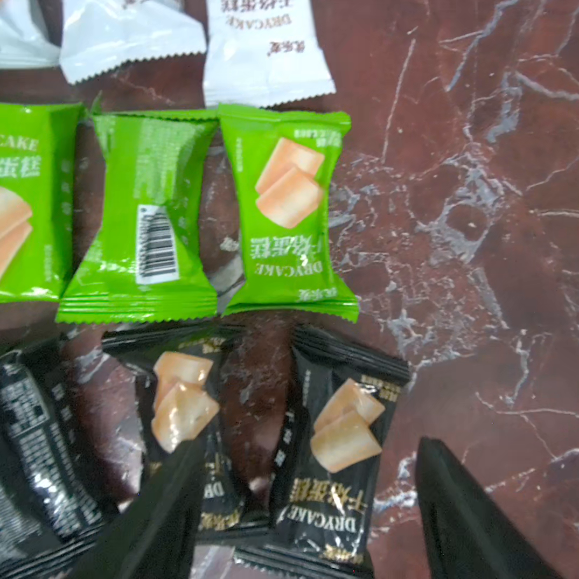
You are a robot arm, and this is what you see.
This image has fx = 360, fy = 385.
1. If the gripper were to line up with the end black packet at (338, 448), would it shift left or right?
right
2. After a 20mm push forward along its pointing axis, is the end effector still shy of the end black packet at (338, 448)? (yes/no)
yes
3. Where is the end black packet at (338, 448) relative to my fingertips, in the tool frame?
11mm to the right; 40mm down; 33mm forward
